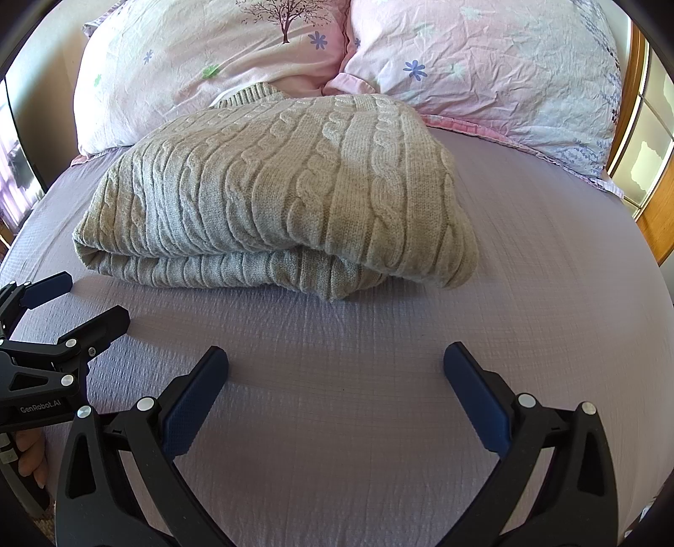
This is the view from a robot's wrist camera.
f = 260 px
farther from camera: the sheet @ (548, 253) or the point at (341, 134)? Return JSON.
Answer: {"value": "sheet @ (548, 253)"}
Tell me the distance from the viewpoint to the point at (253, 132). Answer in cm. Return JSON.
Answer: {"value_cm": 10.3}
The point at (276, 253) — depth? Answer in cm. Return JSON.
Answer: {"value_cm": 9.8}
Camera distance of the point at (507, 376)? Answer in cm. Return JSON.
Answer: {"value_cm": 9.4}
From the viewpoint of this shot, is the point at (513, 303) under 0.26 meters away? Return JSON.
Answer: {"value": true}
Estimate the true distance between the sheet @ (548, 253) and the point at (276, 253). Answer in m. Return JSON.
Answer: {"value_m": 0.178}
